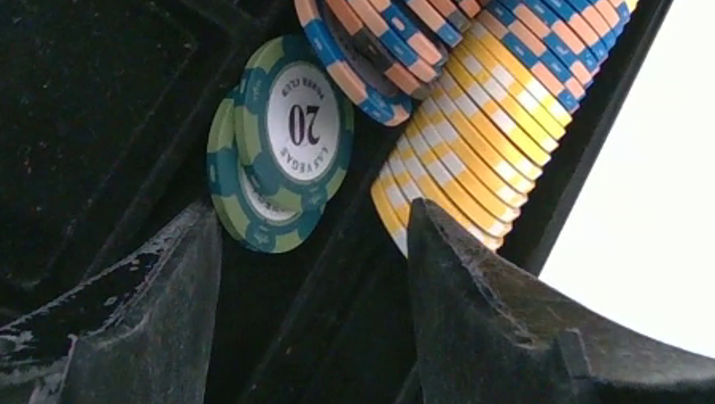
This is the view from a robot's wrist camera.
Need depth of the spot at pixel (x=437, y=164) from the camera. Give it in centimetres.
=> 16.3 centimetres.
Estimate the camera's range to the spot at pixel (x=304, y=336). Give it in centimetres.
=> 16.6 centimetres.
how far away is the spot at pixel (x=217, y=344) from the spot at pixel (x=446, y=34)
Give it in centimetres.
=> 8.6 centimetres.
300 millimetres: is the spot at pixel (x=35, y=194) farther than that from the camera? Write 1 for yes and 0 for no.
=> 0
